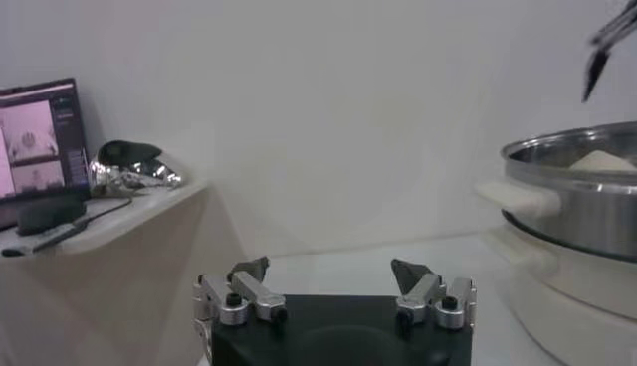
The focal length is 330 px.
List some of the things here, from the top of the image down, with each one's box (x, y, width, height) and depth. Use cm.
1. laptop: [0, 79, 90, 150], 71.6 cm
2. white electric steamer pot: [477, 122, 160, 244], 28.9 cm

